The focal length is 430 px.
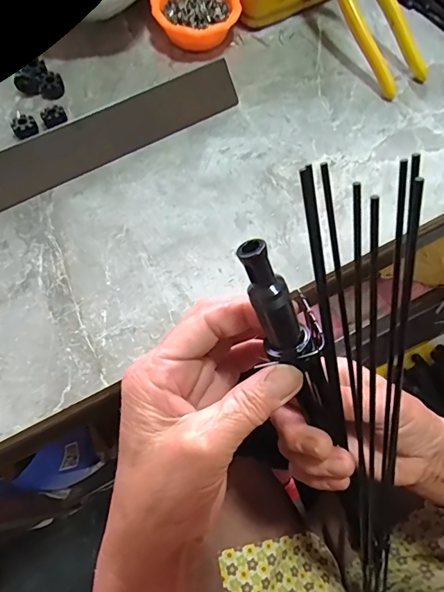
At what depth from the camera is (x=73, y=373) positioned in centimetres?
28.0

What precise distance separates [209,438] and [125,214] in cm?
20.3

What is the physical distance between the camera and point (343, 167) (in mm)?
362

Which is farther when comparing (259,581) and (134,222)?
(259,581)

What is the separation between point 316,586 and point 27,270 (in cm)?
37.8

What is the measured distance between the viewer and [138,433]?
0.657ft

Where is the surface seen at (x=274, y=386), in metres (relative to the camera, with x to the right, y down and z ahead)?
(0.026, 0.045, 0.211)

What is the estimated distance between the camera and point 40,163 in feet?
1.117

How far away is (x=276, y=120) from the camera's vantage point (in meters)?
0.383

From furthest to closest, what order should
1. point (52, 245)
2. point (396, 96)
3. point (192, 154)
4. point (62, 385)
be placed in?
point (396, 96) > point (192, 154) > point (52, 245) > point (62, 385)

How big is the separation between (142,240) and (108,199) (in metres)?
0.047

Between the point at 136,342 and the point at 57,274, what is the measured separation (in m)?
0.079

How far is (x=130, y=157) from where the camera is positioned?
36.4cm

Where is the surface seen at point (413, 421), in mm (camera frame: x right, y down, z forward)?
(123, 81, 273)

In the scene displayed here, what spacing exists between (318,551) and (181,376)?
32.7 centimetres

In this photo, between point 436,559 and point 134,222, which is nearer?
point 134,222

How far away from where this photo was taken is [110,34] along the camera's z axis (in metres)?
0.423

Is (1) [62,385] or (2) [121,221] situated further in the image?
(2) [121,221]

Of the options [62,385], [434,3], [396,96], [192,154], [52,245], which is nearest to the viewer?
[62,385]

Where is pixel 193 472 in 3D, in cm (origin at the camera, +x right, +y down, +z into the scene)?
(-1.3, 7.8, 18.5)

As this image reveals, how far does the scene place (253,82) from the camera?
1.310ft

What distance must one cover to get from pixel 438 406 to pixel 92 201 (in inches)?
41.41

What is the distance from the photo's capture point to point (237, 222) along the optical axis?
1.097 ft
